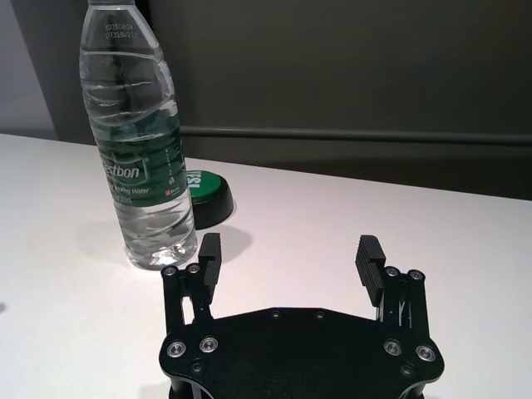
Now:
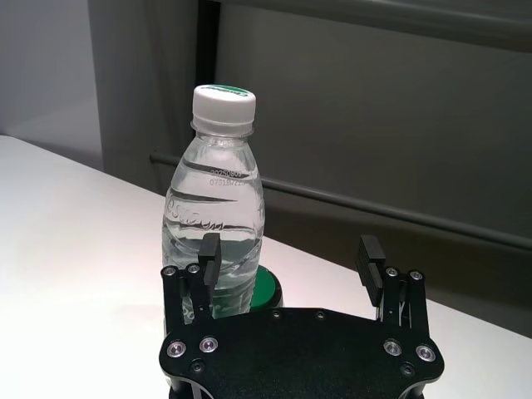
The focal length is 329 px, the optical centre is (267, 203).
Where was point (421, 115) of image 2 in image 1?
[354, 41]
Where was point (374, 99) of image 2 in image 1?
[307, 34]
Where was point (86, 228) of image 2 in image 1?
[46, 180]
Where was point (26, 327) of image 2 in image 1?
[0, 250]
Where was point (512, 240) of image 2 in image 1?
[453, 137]
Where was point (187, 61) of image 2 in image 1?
hidden
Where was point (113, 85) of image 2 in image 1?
[48, 55]
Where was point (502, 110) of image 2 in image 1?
[425, 21]
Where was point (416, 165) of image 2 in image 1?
[360, 91]
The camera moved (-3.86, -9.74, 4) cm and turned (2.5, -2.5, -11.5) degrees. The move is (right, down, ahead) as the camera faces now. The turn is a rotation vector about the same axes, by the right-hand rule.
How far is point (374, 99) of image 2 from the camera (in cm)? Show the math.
Match in image 1: (307, 34)
Lens distortion: small
Corrected for the turn = (307, 34) rotated by (-2.5, 2.5, 11.5) degrees = (352, 63)
Parallax in y = 63 - 99 = -36 px
Pixels from centre = 63 - 203 = -140 px
Depth = (focal length · move down - pixels from centre · move ahead) / parallax = (329 · (-9.74) - (-140) · 4) / (-36) = (-3204.46 - (-560)) / (-36) = -2644.46 / (-36) = 73.5 cm
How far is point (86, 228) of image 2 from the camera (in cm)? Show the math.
Match in image 1: (46, 180)
Lens distortion: small
Corrected for the turn = (46, 180) rotated by (-2.5, 2.5, 11.5) degrees = (74, 154)
Parallax in y = 154 - 228 = -74 px
Pixels from centre = 154 - 203 = -49 px
Depth = (focal length · move down - pixels from centre · move ahead) / parallax = (329 · (-9.74) - (-49) · 4) / (-74) = (-3204.46 - (-196)) / (-74) = -3008.46 / (-74) = 40.7 cm
